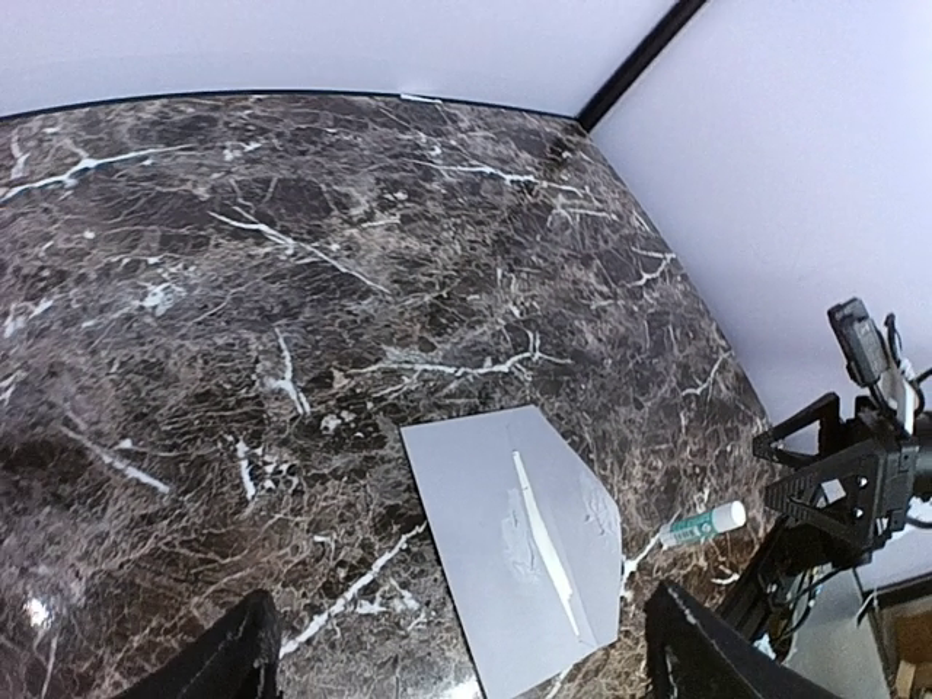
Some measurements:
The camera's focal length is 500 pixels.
From the camera's view, which way would the grey envelope have to be slid to move it toward the gripper, left or right?
left
Turn the photo upside down with a half-turn. Is the grey envelope then to the left or right of the small white cap near (730, 516)?
right
